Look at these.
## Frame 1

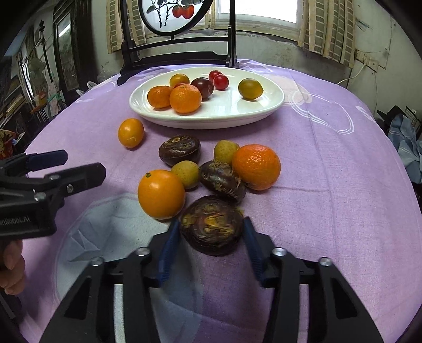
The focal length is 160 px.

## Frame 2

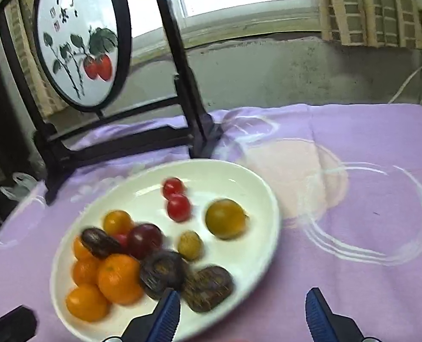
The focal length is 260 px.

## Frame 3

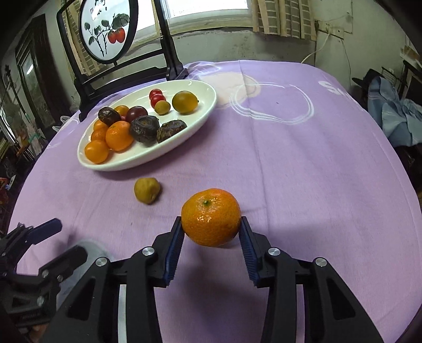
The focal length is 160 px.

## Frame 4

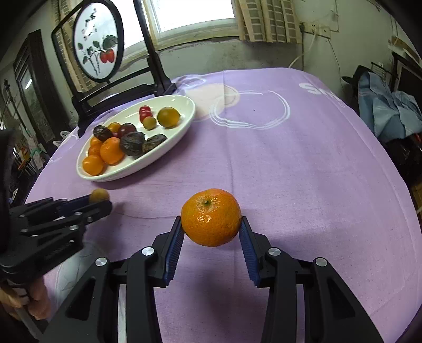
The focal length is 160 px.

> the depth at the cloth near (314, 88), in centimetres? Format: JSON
{"answer_cm": 28.5}
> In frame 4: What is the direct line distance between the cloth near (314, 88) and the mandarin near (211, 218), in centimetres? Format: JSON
{"answer_cm": 38.9}
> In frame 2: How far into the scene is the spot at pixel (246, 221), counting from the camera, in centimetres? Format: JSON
{"answer_cm": 26.1}
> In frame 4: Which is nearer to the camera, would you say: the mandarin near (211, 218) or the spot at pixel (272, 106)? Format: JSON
{"answer": "mandarin near (211, 218)"}
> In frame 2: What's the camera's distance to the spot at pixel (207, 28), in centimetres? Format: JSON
{"answer_cm": 91.5}
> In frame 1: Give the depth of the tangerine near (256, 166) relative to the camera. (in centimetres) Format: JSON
{"answer_cm": 12.4}
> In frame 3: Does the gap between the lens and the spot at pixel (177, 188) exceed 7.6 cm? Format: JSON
{"answer": true}
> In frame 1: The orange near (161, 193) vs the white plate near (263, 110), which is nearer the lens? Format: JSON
{"answer": "orange"}
